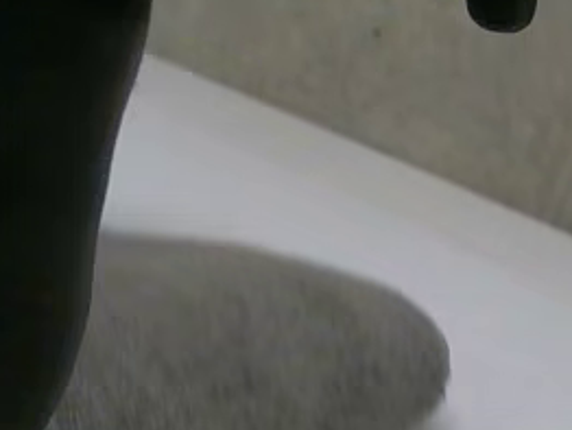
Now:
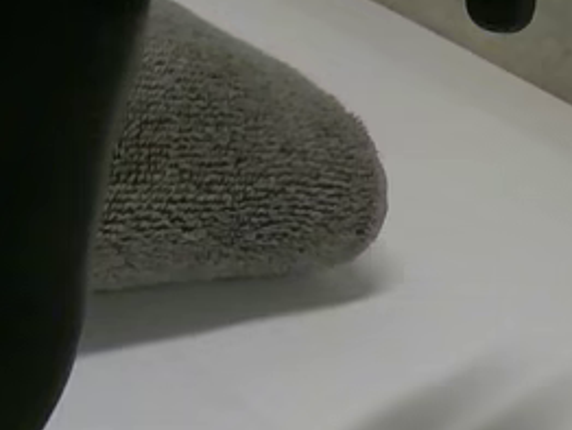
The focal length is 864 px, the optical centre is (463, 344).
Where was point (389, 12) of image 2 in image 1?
[333, 134]
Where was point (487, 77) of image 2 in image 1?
[433, 193]
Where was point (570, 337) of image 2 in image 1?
out of view
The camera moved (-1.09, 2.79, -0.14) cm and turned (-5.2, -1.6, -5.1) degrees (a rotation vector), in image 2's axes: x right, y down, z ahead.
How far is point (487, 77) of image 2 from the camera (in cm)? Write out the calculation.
Match in image 1: (433, 193)
Lens distortion: small
Corrected for the turn = (433, 193) rotated by (5.2, 1.6, 5.1) degrees = (474, 110)
Shift in y = 110 - 77 = 33 px
Pixels from centre = 110 - 344 = -234 px
Depth = (focal length * move down - pixels from centre * move ahead) / shift = (864 * 2.79 - (-234) * (-0.14)) / 33 = (2410.56 - 32.76) / 33 = 2377.8 / 33 = 72.1 cm
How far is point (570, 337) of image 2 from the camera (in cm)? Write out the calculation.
Match in image 1: out of view, so can't triangulate
Depth ~ 35.8 cm
